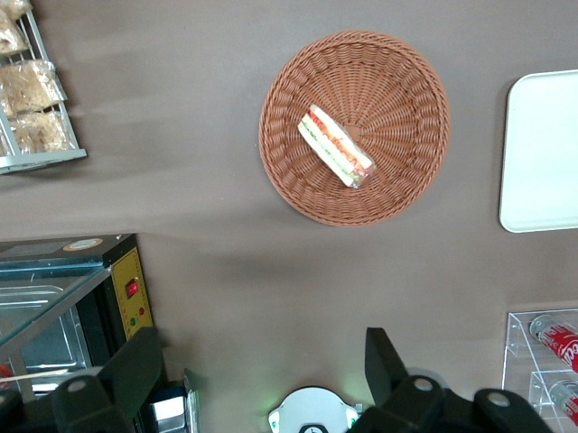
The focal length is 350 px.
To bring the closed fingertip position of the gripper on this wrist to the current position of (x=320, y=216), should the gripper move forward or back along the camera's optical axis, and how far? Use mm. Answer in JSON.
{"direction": "forward", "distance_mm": 419}

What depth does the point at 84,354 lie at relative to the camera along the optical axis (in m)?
0.58

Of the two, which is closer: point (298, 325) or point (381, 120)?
point (381, 120)

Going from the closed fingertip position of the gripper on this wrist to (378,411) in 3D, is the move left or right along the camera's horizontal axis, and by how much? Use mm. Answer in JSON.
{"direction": "right", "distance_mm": 34}

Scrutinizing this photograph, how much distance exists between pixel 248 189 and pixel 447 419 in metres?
0.55

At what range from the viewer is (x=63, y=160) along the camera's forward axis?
0.61 metres

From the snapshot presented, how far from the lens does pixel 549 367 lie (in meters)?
0.70

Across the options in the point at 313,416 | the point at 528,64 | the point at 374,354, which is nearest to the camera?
the point at 374,354

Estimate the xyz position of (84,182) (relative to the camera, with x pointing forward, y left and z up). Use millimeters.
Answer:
(628, 373, 70)

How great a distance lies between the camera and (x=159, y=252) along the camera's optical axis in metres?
0.66

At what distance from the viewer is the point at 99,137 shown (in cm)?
60.6

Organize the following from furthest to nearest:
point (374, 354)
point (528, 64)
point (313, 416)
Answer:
point (313, 416)
point (528, 64)
point (374, 354)

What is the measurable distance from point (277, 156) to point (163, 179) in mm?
212

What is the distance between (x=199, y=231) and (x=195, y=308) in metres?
0.16

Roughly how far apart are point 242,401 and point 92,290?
1.332ft

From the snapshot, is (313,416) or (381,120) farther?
(313,416)

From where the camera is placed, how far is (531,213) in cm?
62.0

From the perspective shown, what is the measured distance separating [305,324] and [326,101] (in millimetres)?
420

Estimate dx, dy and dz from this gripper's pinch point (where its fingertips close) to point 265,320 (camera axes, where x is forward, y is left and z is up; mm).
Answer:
(531, 38, -145)

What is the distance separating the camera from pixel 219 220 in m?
0.64

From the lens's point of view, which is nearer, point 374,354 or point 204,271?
point 374,354

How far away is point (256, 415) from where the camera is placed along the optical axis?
0.76 metres

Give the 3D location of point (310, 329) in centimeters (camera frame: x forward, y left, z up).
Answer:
(69.8, -3.7, -21.6)

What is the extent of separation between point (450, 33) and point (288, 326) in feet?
1.92

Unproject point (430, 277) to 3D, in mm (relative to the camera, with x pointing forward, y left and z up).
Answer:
(661, -263, -106)

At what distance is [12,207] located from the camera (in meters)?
0.64

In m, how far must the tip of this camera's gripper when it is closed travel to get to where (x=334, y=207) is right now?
0.45
